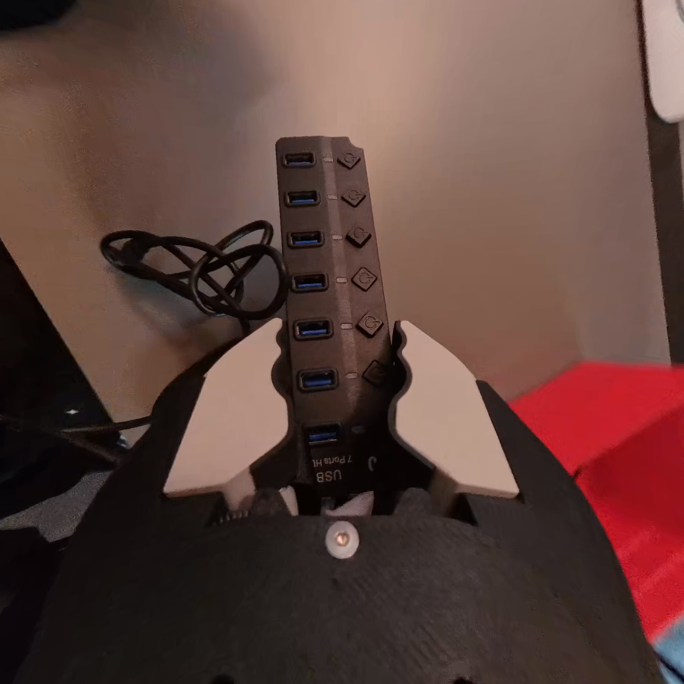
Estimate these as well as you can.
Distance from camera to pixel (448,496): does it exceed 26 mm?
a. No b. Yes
b. Yes
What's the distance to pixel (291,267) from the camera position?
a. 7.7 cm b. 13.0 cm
b. 13.0 cm
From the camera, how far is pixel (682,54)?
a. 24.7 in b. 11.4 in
b. 11.4 in
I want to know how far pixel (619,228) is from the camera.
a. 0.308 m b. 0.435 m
a. 0.308 m
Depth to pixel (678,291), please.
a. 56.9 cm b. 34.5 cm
b. 34.5 cm
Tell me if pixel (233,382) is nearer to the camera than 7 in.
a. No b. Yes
b. Yes
